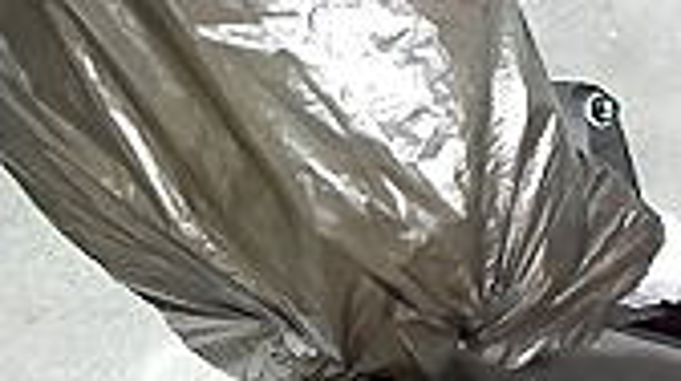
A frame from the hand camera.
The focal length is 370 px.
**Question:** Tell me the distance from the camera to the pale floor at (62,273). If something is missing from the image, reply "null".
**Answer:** Around 0.606 m

